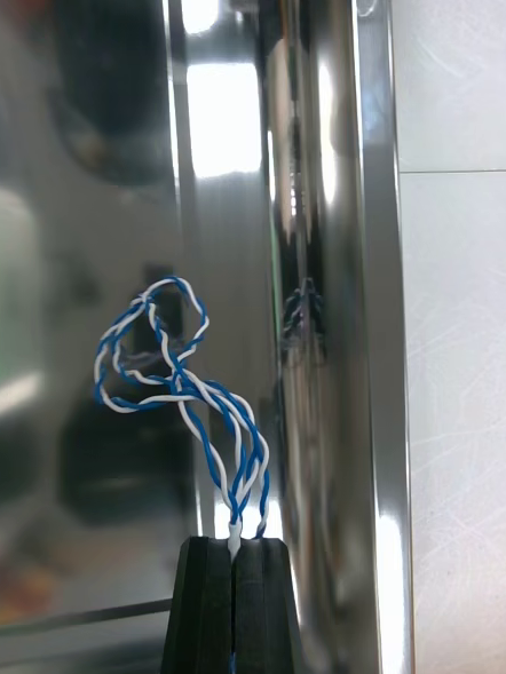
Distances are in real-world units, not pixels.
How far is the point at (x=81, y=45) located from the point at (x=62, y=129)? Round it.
1 inch
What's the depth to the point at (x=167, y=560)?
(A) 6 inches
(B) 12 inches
(A)
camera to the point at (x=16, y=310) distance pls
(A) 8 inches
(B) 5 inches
(B)
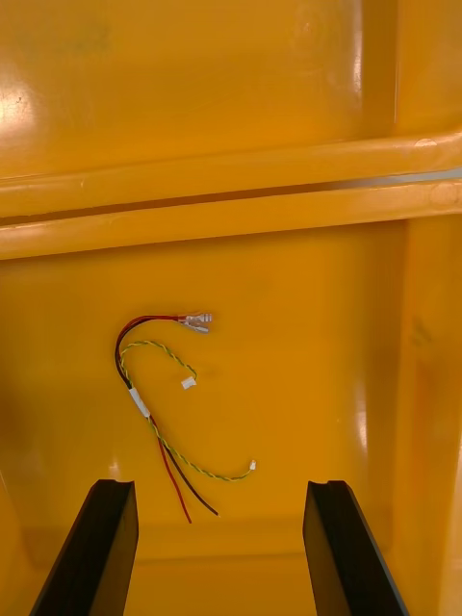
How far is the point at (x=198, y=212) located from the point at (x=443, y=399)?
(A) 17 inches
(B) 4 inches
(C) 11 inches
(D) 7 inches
(D)
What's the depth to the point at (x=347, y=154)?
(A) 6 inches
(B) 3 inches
(A)
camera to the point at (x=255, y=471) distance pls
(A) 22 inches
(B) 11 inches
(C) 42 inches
(B)
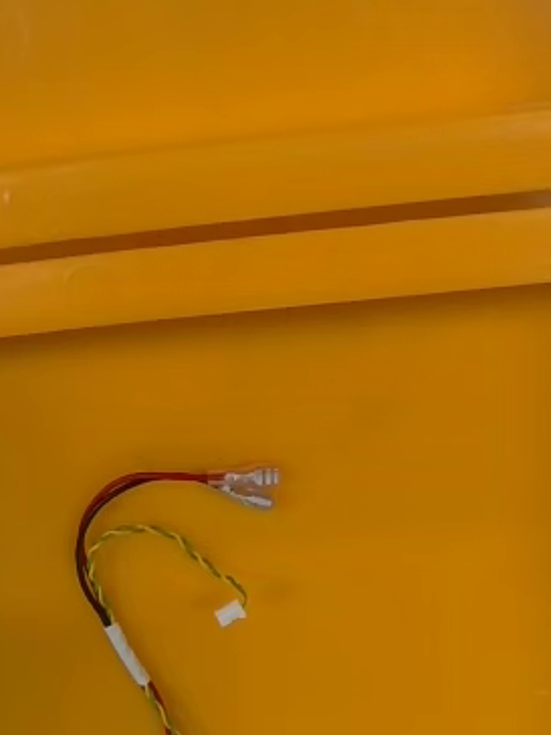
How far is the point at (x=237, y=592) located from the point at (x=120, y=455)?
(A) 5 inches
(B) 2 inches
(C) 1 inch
(B)
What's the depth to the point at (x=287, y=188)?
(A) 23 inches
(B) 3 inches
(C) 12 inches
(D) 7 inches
(D)
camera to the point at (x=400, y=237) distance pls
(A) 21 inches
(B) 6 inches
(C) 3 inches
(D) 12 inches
(B)
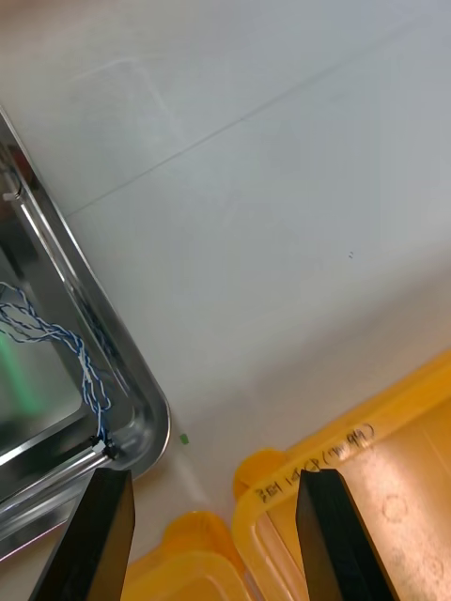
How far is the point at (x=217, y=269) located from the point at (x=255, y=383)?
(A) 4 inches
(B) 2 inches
(A)
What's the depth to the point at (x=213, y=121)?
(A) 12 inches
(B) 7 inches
(A)
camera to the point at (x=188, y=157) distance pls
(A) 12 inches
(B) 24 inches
(A)
